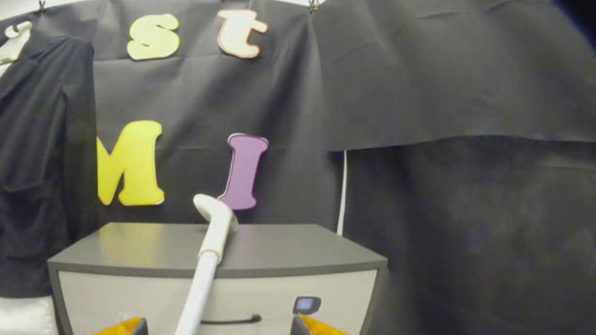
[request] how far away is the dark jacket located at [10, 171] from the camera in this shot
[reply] Approximately 28.6 centimetres
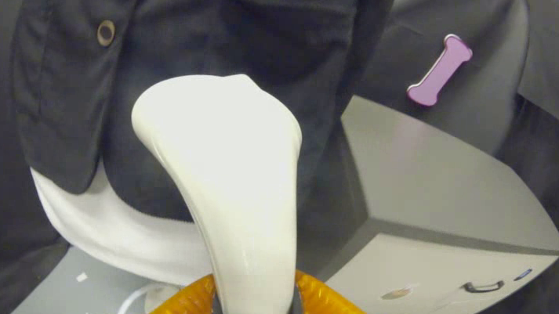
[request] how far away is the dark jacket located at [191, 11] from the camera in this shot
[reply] Approximately 14.2 centimetres
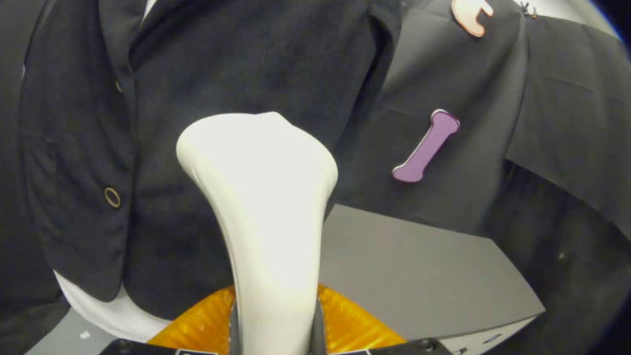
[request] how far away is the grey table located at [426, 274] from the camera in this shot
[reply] Approximately 34.4 centimetres
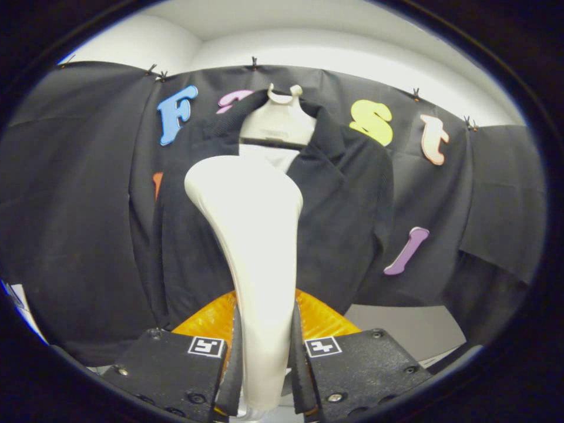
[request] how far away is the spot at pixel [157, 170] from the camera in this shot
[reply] Approximately 75.8 centimetres
